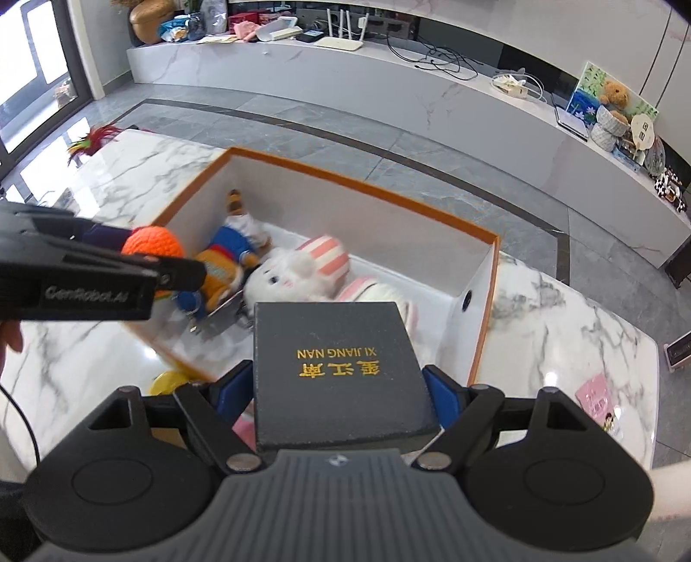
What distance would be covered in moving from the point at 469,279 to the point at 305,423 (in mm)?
287

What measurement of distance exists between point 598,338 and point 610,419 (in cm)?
11.6

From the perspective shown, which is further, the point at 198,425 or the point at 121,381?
the point at 121,381

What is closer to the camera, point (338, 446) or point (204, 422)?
point (204, 422)

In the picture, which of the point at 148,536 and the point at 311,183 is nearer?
the point at 148,536

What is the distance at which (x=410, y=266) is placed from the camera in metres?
0.360

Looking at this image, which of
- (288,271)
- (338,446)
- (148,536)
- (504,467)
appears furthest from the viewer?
(288,271)

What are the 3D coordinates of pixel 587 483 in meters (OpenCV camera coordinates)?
(0.047, 0.036, 0.041)

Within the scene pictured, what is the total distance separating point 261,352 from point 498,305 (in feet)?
1.077

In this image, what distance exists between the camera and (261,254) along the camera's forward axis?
36.8cm

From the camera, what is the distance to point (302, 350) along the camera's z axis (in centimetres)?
12.1

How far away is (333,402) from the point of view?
0.108 metres

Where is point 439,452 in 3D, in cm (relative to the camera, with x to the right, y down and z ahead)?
(2.0, 3.3, 6.1)

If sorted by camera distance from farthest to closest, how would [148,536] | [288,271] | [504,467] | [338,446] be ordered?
[288,271] → [338,446] → [504,467] → [148,536]

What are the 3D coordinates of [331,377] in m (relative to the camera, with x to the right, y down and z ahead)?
(-0.006, 0.030, 0.115)

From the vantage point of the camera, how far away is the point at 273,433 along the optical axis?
9.7 centimetres

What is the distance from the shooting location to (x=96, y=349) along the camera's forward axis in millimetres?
321

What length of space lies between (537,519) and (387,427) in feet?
0.229

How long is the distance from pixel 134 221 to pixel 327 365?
0.468m

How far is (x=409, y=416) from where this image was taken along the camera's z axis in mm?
107

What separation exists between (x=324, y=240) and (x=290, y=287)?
0.235 ft

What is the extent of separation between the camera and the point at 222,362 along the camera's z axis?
32.0 cm

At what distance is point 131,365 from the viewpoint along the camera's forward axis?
12.39 inches
